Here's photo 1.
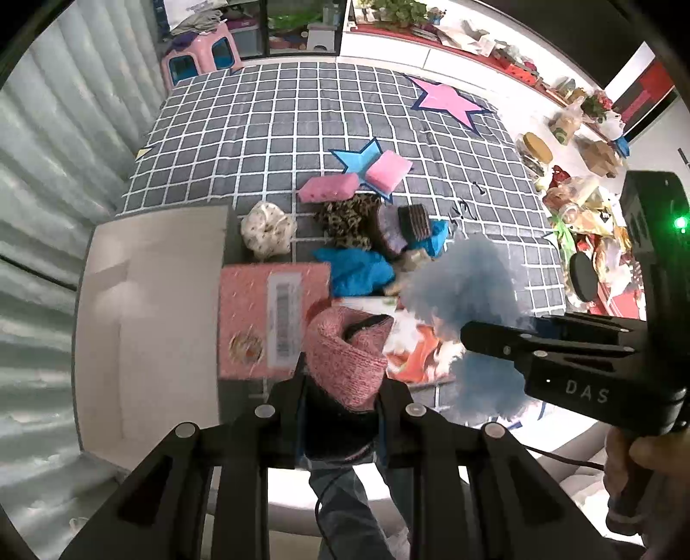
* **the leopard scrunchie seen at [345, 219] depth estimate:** 31.9cm
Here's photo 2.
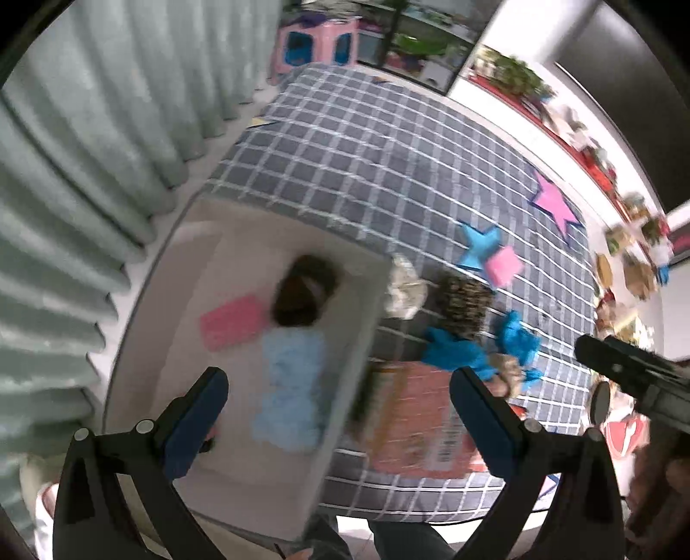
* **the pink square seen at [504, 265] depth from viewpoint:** 35.1cm
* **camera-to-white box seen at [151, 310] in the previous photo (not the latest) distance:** 29.3cm
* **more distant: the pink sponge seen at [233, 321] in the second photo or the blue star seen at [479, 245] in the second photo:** the blue star
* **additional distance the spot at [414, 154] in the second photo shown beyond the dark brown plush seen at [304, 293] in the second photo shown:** 15.5cm
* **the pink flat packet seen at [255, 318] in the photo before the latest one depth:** 16.7cm
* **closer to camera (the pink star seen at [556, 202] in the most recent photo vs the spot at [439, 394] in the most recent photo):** the spot at [439, 394] in the most recent photo
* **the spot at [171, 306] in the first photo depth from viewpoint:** 29.8cm
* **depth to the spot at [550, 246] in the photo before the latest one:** 38.9cm
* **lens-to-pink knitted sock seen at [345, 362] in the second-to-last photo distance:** 8.1cm
